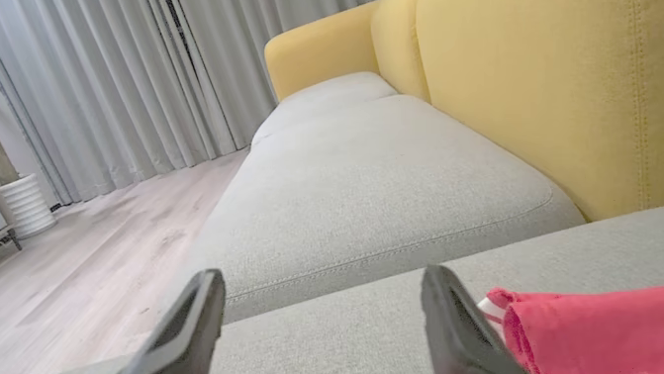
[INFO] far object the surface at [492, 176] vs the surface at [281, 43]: The surface at [281, 43].
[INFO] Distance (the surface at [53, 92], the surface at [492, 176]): 3.78 m.
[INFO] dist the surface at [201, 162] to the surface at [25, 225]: 1.27 m.
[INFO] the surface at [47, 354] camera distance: 1.35 m.
